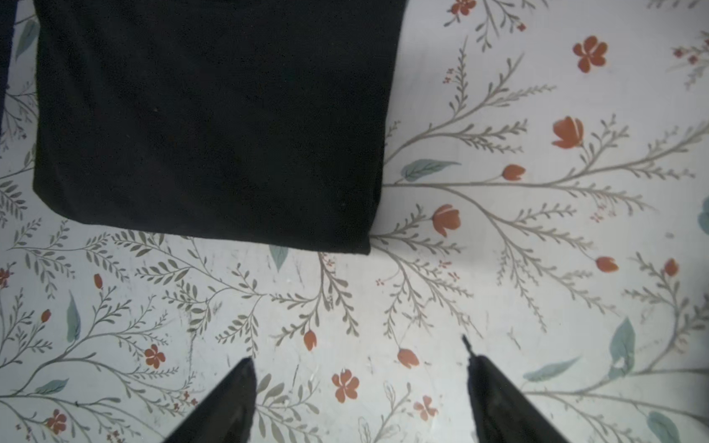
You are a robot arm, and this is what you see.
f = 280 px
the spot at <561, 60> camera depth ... 14.2 cm
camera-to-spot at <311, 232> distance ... 15.6 cm
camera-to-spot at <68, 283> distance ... 20.4 cm
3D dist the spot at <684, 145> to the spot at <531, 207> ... 7.4 cm
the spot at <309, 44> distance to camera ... 15.4 cm
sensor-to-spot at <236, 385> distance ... 8.3 cm
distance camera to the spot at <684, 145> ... 13.1 cm
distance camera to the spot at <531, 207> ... 14.5 cm
